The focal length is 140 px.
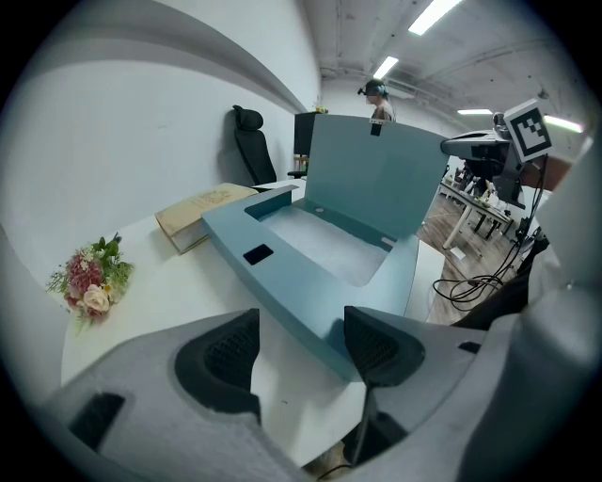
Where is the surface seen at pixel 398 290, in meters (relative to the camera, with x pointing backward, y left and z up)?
(-0.128, -0.106, -0.053)

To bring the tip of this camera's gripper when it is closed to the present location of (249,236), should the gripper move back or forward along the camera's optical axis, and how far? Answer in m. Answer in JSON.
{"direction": "forward", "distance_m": 0.069}

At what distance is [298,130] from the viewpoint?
134.7 centimetres

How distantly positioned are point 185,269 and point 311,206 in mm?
320

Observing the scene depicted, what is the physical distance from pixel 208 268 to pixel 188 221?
0.099 metres

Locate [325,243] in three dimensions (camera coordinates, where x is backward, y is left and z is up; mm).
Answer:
(-258, -51, -6)

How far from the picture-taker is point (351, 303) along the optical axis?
0.382 ft

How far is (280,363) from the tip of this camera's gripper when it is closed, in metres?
0.077

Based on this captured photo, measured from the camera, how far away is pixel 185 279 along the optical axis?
0.601ft

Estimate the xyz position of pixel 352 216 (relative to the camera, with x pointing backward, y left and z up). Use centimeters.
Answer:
(-33.8, -13.5, 6.0)

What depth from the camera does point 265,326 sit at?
147 mm

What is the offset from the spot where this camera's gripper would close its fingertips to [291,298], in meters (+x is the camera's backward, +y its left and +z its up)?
(-0.007, 0.014, 0.003)

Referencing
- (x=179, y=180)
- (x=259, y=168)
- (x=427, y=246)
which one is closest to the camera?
(x=427, y=246)

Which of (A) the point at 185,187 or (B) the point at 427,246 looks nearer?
(B) the point at 427,246

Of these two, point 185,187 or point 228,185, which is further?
point 185,187

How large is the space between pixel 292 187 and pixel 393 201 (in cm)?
24.8

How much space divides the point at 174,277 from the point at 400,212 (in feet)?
1.410

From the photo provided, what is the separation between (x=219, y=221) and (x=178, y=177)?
1.944 feet

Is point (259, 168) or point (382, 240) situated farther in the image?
point (259, 168)

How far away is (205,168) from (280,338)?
2.915 feet

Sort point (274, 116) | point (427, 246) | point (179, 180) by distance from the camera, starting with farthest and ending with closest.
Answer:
point (274, 116)
point (179, 180)
point (427, 246)

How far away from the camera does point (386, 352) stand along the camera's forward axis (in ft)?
0.154

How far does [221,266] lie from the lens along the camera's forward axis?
0.685ft

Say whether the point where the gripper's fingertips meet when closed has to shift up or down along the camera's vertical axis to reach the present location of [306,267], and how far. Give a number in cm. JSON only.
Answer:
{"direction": "up", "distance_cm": 2.4}

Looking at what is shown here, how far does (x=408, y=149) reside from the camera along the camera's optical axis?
192mm

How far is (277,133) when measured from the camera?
58.66 inches

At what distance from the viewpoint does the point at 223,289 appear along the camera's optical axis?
0.179 metres
